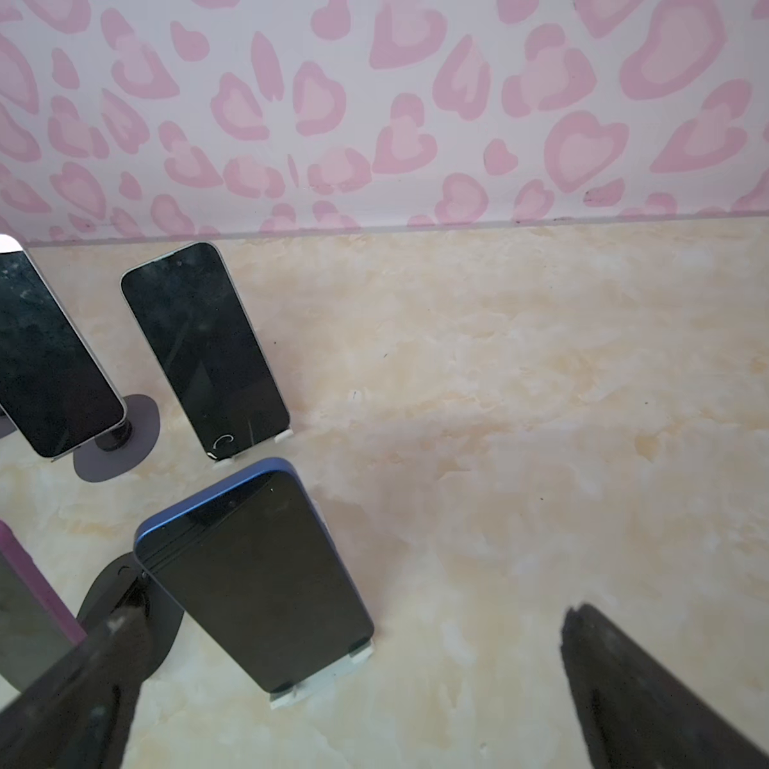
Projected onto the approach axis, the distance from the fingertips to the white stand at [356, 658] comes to 4.1 inches.
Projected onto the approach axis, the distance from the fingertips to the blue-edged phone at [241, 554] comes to 3.1 inches.
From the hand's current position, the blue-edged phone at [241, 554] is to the left.
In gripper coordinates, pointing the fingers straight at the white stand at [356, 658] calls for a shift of 0.1 inches right and 6.7 inches down.
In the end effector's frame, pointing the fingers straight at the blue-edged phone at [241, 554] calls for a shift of 2.0 inches left and 2.4 inches down.
